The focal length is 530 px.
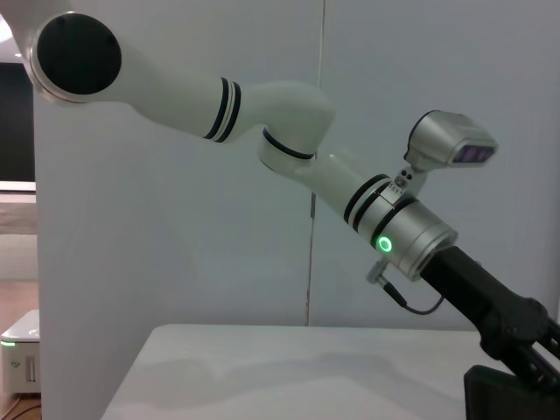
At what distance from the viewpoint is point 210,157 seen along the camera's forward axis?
0.740m

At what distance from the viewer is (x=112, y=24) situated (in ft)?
2.244

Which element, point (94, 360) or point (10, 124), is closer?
point (94, 360)

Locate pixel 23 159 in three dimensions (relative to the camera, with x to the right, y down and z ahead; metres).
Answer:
(-2.520, -0.501, 5.135)

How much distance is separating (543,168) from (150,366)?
589mm

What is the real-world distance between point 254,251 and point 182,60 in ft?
0.921

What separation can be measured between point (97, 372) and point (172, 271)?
0.187m

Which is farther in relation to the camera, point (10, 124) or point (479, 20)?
point (10, 124)

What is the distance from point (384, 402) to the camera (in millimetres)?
573

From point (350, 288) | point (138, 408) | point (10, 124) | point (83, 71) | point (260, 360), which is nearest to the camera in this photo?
point (83, 71)

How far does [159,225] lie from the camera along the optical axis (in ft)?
2.469

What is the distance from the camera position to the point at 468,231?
0.781 meters

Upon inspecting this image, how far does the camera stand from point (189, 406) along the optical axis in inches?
20.84

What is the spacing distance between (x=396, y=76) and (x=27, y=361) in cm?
210.4

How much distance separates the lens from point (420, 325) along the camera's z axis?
82.7 centimetres

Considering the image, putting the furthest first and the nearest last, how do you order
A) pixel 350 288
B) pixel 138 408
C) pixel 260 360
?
pixel 350 288 → pixel 260 360 → pixel 138 408

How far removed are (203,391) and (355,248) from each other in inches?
12.56

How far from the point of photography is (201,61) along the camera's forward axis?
700 millimetres

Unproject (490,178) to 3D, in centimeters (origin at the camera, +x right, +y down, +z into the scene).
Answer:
(29.2, -4.8, 76.1)

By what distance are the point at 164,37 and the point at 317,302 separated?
429mm

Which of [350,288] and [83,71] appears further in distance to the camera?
[350,288]

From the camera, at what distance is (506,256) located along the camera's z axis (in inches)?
31.31

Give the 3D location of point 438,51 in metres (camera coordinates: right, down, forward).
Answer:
(0.204, -0.215, 0.713)
